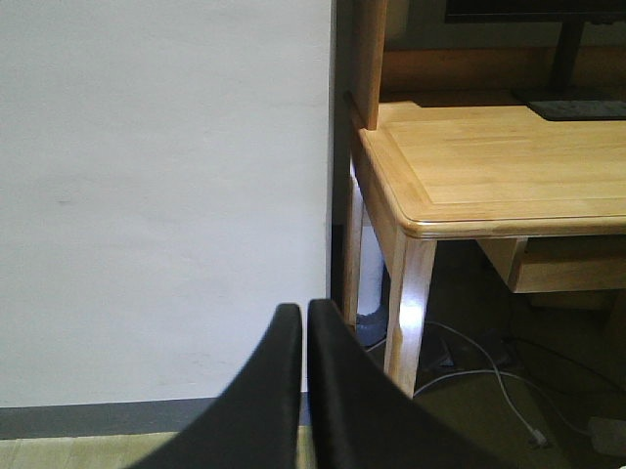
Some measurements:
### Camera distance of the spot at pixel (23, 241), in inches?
Somewhere near 34.0 inches.

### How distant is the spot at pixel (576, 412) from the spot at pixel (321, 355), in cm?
About 137.3 centimetres apart.

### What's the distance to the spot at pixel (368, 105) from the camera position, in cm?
About 80.0 centimetres from the camera.

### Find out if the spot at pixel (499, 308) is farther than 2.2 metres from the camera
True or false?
false

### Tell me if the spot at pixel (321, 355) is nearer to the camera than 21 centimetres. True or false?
true

